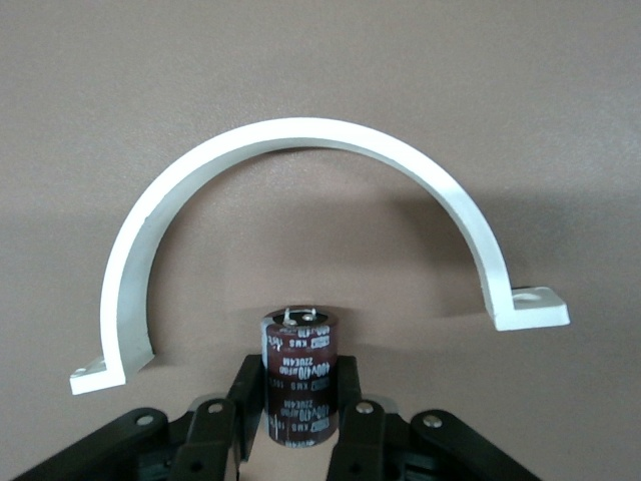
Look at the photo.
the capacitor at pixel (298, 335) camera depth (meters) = 0.138
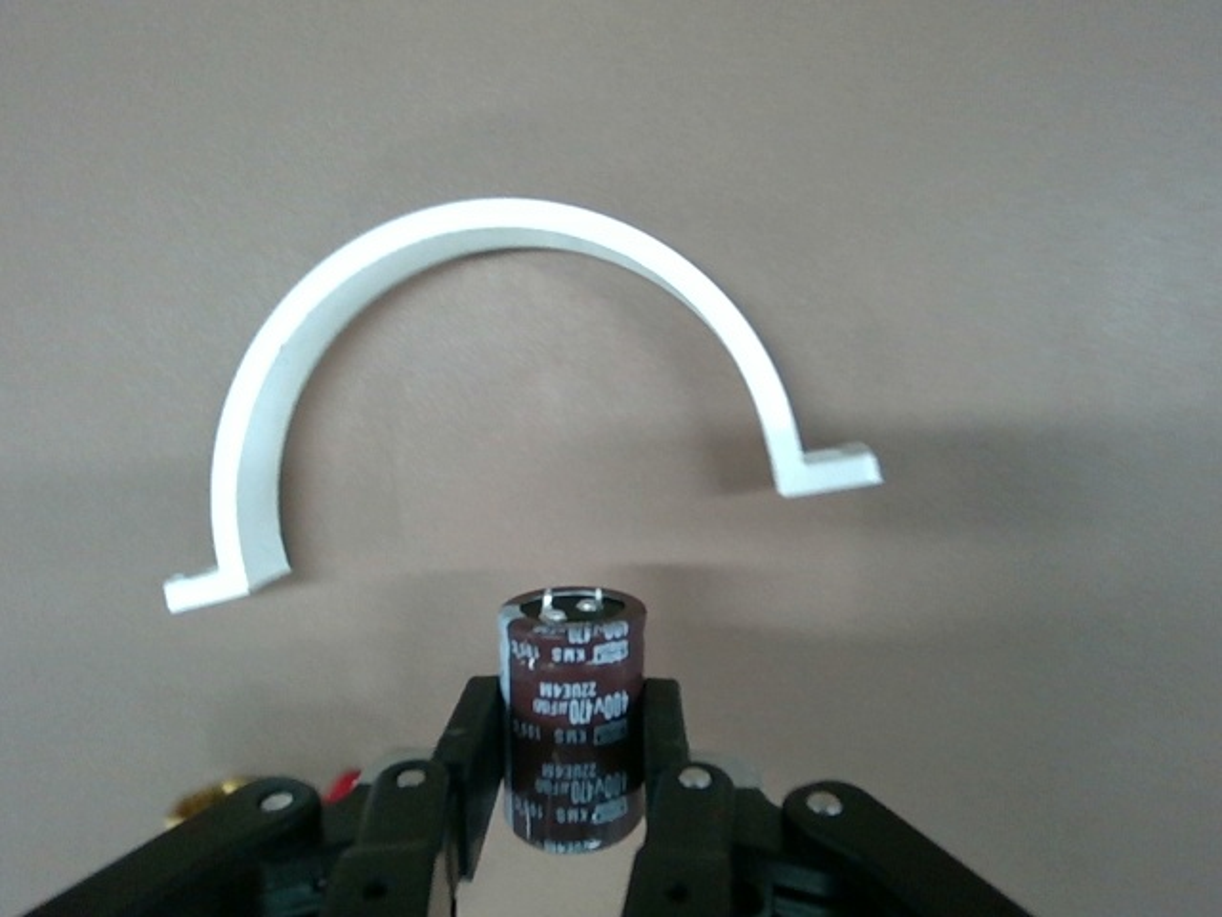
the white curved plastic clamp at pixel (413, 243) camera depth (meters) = 0.194
